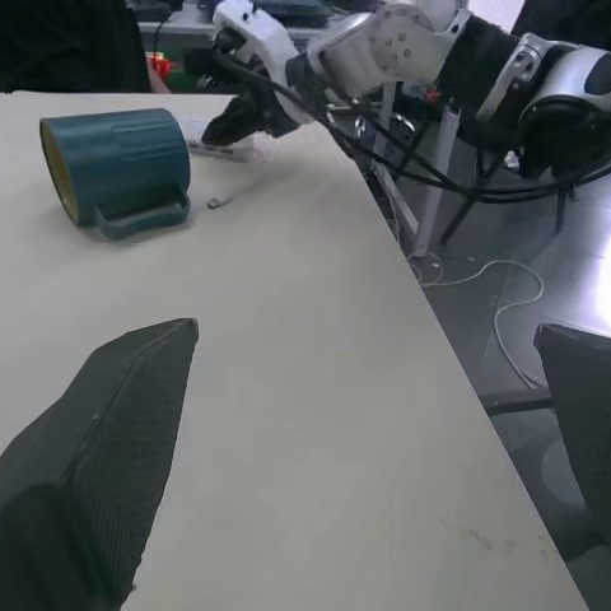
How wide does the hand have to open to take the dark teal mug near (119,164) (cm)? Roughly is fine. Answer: 11 cm
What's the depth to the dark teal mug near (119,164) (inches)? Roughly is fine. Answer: 16 in
